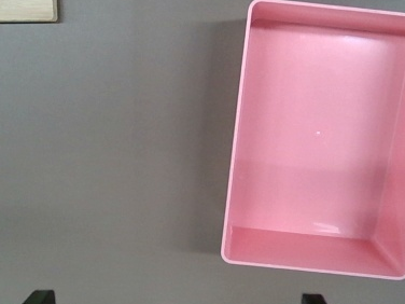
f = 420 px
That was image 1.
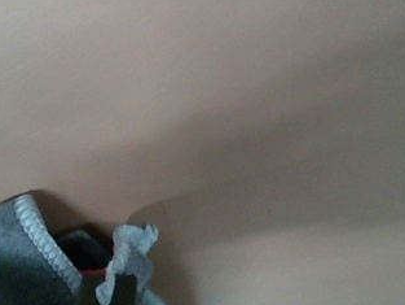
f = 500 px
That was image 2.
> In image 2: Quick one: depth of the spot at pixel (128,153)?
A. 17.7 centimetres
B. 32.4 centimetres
A.
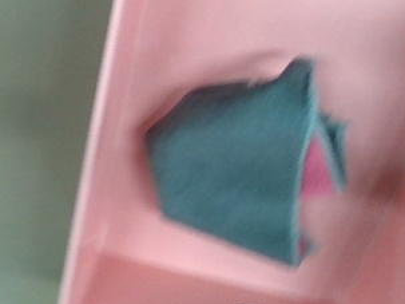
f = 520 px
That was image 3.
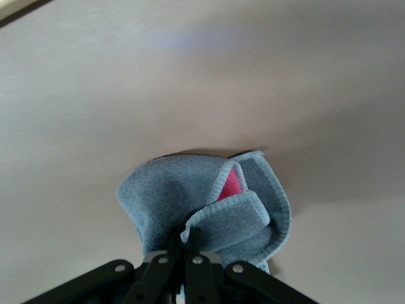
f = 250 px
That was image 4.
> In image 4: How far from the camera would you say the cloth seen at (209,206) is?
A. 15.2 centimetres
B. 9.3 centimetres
A.
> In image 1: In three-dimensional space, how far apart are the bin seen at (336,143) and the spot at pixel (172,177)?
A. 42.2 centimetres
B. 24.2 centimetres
B.
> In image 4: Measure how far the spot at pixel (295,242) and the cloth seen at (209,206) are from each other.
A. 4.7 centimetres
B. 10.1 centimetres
B.
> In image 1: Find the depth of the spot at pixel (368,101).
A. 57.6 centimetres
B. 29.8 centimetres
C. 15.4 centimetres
A.
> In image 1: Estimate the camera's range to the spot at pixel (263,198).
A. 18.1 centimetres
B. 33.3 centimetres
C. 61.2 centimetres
C.
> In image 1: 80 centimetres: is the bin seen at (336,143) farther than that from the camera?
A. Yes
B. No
B.
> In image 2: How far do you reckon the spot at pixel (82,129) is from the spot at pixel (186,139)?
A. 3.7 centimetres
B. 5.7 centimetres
A.
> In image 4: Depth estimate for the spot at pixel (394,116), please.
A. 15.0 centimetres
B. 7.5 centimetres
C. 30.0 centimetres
A.
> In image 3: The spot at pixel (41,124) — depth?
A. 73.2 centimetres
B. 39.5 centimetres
B.
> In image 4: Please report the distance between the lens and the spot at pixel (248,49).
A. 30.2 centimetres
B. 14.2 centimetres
B.
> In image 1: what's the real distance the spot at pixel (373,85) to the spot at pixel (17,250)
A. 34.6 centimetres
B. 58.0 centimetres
B.
